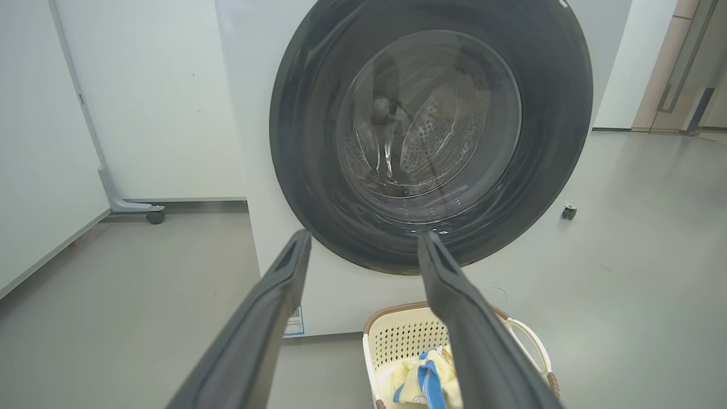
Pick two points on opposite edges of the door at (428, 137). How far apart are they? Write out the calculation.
Physical size ~ 46.7 cm
Opposite edges: (270, 137), (584, 137)
Apparent size = 584 - 270 = 314 px
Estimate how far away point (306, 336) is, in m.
0.630
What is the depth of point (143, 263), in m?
0.848
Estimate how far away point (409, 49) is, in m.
0.390
